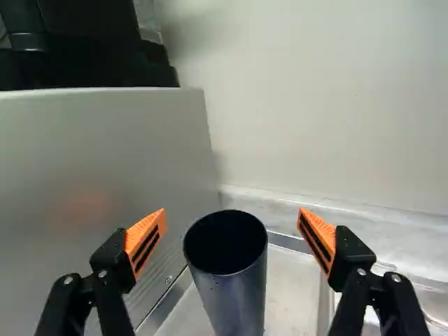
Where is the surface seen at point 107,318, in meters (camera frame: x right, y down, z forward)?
(-0.060, 0.071, 0.080)

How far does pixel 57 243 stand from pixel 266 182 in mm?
346

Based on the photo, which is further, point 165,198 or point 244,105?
point 244,105

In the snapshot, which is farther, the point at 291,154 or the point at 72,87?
the point at 291,154

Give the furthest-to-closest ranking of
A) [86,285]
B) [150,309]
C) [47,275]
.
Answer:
[150,309], [47,275], [86,285]

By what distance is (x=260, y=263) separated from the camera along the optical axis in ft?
0.492

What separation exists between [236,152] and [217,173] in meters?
0.087

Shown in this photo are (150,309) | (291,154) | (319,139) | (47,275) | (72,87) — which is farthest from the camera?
(291,154)

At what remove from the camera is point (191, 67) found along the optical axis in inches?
14.24

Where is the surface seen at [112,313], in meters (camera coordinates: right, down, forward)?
(-0.059, 0.070, 0.082)

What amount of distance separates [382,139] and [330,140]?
0.241 ft

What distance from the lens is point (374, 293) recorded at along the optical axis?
0.323ft

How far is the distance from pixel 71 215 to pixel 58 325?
0.332 feet

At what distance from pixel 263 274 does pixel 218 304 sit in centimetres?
5.1

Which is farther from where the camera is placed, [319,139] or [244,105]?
[244,105]

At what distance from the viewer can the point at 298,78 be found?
284 mm

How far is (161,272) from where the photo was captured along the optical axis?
256 mm

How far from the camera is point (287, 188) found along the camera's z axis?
0.374m

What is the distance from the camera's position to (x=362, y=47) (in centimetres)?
23.4

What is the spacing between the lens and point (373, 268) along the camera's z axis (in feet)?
0.974

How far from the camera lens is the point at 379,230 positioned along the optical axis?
29.7cm

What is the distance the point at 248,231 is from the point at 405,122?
286 millimetres

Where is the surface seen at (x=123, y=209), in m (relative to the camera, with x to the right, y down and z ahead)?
(-0.123, 0.040, 0.192)
